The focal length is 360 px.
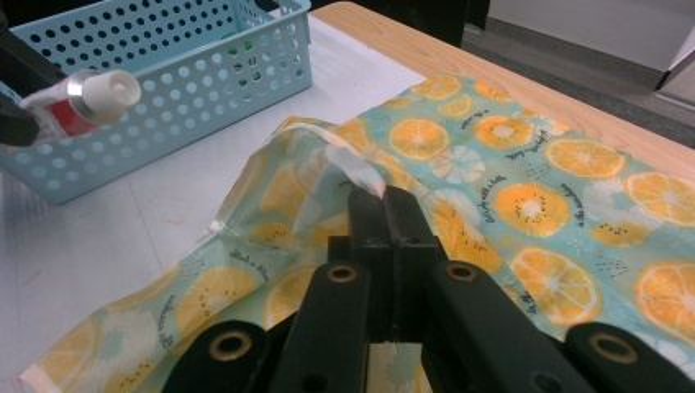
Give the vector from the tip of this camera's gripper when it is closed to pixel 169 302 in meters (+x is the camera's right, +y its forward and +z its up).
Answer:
(-0.107, 0.083, -0.052)

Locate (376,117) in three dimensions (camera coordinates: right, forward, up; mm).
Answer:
(27, 325, 72)

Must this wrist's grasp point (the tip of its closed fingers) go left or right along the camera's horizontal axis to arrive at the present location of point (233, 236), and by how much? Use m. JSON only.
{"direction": "left", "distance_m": 0.076}

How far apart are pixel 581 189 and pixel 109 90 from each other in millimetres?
274

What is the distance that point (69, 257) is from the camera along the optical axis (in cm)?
26.7

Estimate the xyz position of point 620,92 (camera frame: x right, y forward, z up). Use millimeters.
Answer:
(1017, 1313, 385)

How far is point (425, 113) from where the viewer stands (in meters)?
0.320

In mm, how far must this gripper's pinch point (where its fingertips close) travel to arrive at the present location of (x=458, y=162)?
188

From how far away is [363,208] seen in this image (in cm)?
10.2

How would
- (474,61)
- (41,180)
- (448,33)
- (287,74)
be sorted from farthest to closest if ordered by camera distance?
(448,33) → (474,61) → (287,74) → (41,180)

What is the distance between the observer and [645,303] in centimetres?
19.5

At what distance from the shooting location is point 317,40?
17.93 inches

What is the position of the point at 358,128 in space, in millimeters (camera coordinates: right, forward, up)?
(10, 317, 60)

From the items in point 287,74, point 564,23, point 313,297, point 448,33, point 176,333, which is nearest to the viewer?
point 313,297

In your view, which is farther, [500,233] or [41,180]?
[41,180]

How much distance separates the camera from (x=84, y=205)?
0.303 m

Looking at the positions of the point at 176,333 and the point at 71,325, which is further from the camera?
the point at 71,325

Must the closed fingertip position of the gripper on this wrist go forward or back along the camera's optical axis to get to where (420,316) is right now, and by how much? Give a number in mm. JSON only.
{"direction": "back", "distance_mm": 31}

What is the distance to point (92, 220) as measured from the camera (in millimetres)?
291

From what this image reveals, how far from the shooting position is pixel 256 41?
1.028ft

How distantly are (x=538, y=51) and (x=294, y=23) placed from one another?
62.32 inches

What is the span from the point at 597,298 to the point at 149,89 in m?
0.345

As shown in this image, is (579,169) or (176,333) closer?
(176,333)

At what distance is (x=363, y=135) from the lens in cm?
31.2

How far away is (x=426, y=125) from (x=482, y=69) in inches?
5.82

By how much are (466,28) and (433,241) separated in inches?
77.37

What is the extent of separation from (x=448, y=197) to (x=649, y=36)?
58.71 inches
